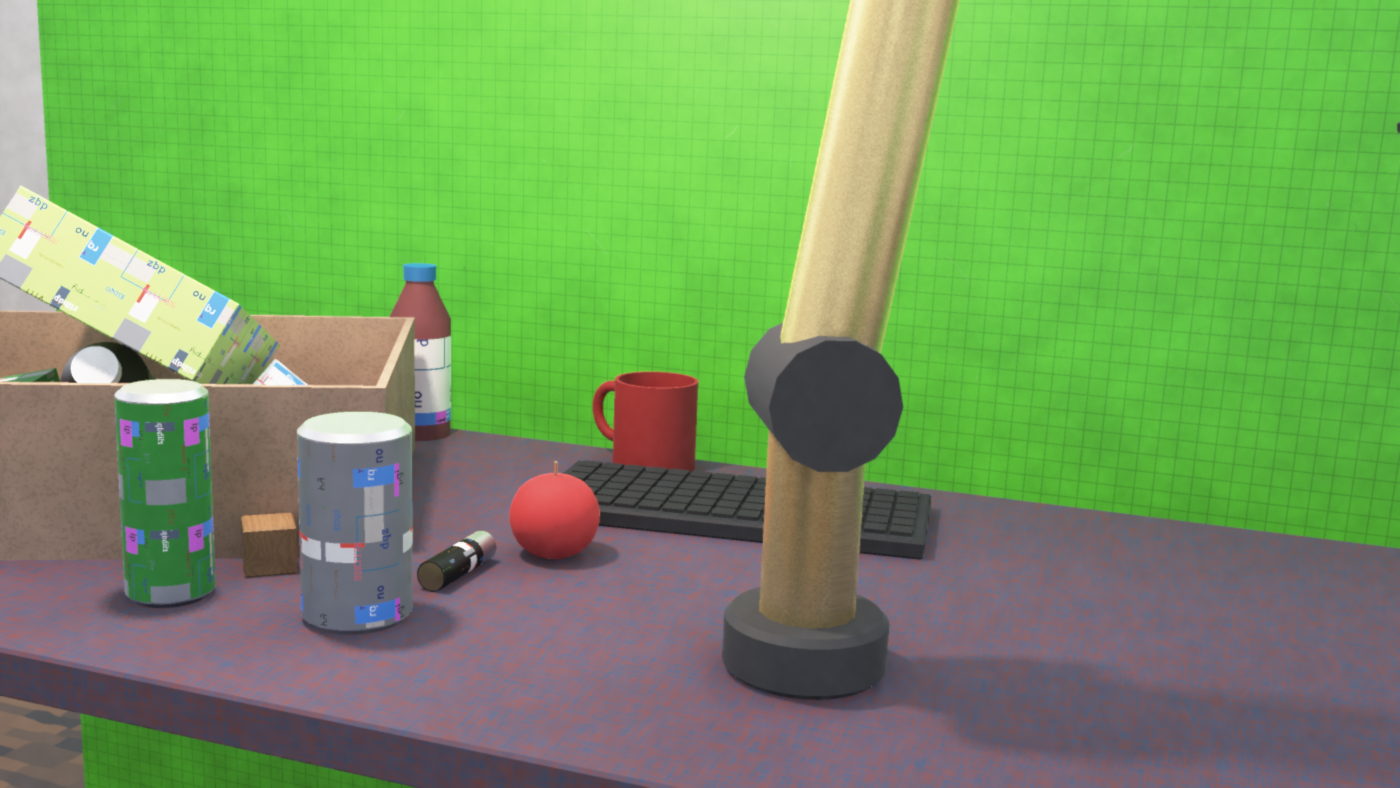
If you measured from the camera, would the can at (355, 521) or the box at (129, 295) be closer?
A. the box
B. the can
B

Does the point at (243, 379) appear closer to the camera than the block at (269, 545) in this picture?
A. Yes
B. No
B

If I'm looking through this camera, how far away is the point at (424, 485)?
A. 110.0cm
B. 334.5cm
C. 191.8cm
A

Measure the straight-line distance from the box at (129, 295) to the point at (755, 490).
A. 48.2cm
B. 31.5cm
A

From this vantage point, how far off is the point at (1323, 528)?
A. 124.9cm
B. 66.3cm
A

